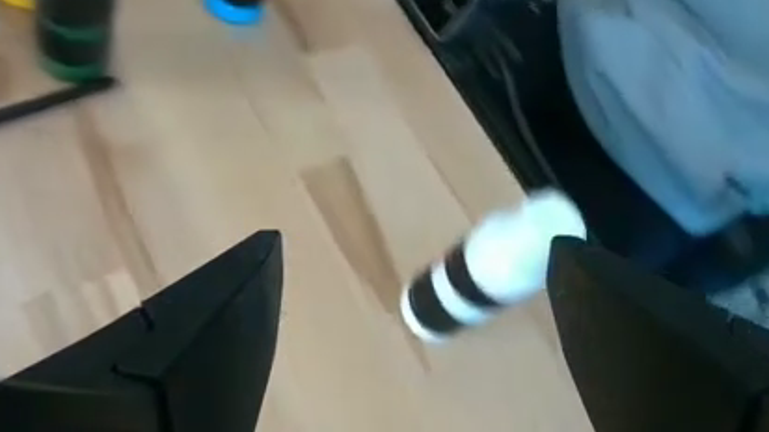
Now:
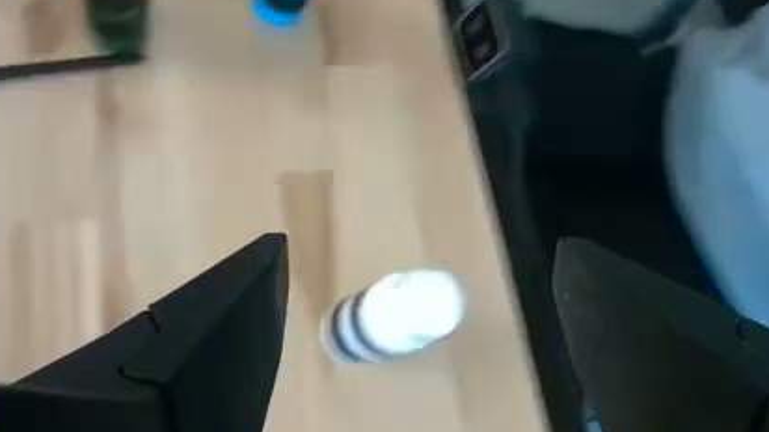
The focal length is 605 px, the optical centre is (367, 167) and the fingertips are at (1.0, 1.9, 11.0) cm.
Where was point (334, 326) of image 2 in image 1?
[414, 300]
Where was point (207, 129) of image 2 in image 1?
[208, 142]
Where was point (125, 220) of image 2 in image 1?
[155, 261]
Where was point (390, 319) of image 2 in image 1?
[502, 261]
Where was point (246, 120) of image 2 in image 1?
[244, 125]
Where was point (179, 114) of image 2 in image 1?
[171, 134]
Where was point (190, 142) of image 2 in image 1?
[193, 160]
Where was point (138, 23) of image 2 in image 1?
[103, 40]
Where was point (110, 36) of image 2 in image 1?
[73, 62]
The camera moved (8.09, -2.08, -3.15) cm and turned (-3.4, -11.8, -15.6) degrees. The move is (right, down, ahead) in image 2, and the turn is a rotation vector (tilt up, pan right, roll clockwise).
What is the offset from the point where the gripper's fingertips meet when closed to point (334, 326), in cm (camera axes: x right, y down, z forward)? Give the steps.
In image 1: (414, 300)
Lens distortion: small
Without the rotation = (414, 300) rotated by (3.4, 11.8, 15.6) degrees = (506, 292)
Disparity in x = 506 - 334 = 172 px
Pixels from centre = 506 - 367 = 139 px
Depth = (focal length · move right - pixels from centre · move ahead) / disparity = (605 · 8.09 - 139 · (-3.15)) / 172 = (4894.45 - (-437.85)) / 172 = 5332.3 / 172 = 31.0 cm
Right of the camera = (x - centre x) · depth / focal length = (334 - 367) · 31.0 / 605 = -1.7 cm
Down from the camera = (y - centre y) · depth / focal length = (326 - 167) · 31.0 / 605 = 8.1 cm
Offset = (right, down, depth) - fingertips = (-1.7, 8.1, 31.0) - (1.0, 1.9, 11.0) = (-2.7, 6.2, 20.0) cm
Between the fingers? no
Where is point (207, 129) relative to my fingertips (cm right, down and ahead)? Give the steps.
In image 1: (208, 142)
Lens distortion: small
Without the rotation = (208, 142) rotated by (3.4, 11.8, 15.6) degrees = (351, 83)
Disparity in x = 351 - 207 = 144 px
Pixels from centre = 351 - 367 = -16 px
Depth = (focal length · move right - pixels from centre · move ahead) / disparity = (605 · 8.09 - (-16) · (-3.15)) / 144 = (4894.45 - 50.4) / 144 = 4844.05 / 144 = 33.6 cm
Right of the camera = (x - centre x) · depth / focal length = (207 - 367) · 33.6 / 605 = -8.9 cm
Down from the camera = (y - centre y) · depth / focal length = (129 - 167) · 33.6 / 605 = -2.1 cm
Offset = (right, down, depth) - fingertips = (-8.9, -2.1, 33.6) - (1.0, 1.9, 11.0) = (-9.9, -4.0, 22.6) cm
Between the fingers? no
